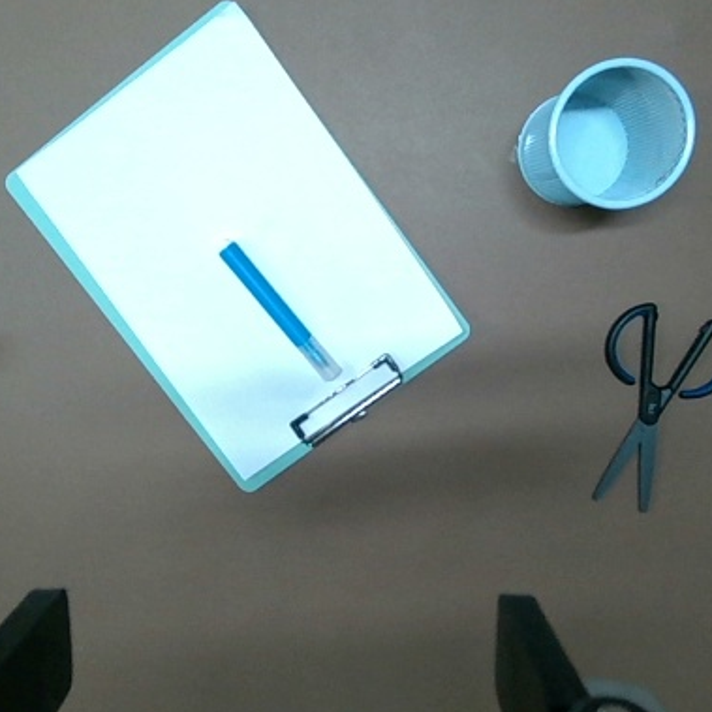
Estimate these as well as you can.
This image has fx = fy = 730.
(1) Can the hand, opened 50 centimetres, get around the clipboard at pixel (x=203, y=156)? Return a boolean.
Solution: True
(2) So how far away from us is the clipboard at pixel (x=203, y=156) in this picture in cm? Write numbers in words.
Solution: Fifty-five centimetres.
(3) what is distance between the clipboard at pixel (x=203, y=156) and the blue marker at pixel (x=235, y=260)
Report lengths in cm. Write numbers in words.
Solution: Eight centimetres.
